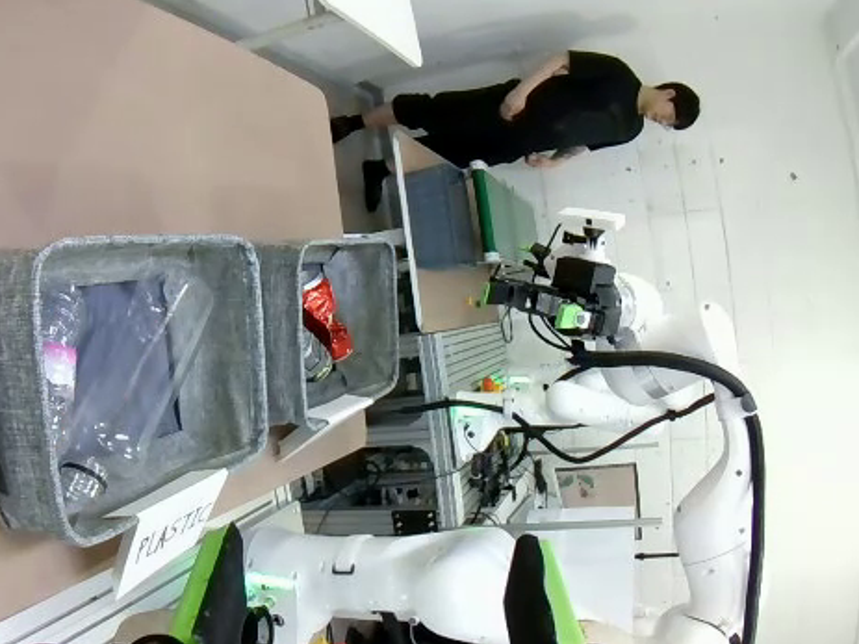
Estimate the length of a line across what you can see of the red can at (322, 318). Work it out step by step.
Actual size ≈ 11.6 cm
Opposite edges: (309, 282), (338, 360)
Size in pixels = √((338 − 309)² + (360 − 282)²) = 83 px
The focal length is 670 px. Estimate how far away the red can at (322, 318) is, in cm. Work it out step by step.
Distance = focal length × actual size ÷ size in pixels = 670 × 11.6 ÷ 83 = 93.6 cm
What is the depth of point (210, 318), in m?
0.681
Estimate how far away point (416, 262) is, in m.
1.881
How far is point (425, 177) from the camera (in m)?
1.862
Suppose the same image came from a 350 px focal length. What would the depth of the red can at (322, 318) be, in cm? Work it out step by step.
Distance = focal length × actual size ÷ size in pixels = 350 × 11.6 ÷ 83 = 48.9 cm
